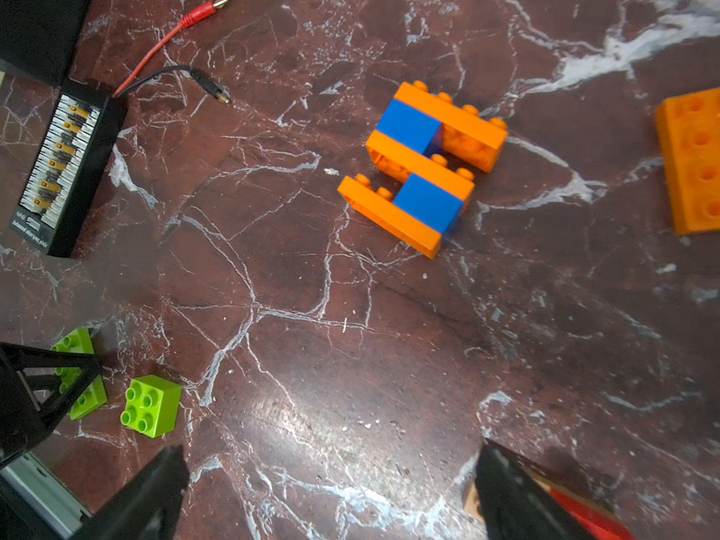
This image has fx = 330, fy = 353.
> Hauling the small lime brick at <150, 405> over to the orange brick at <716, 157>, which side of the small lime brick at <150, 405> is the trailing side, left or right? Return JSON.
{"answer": "left"}
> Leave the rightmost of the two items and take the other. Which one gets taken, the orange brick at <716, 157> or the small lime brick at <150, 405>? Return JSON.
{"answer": "the small lime brick"}
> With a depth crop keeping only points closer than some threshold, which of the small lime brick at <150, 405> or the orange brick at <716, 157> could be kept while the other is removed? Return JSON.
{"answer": "the orange brick"}
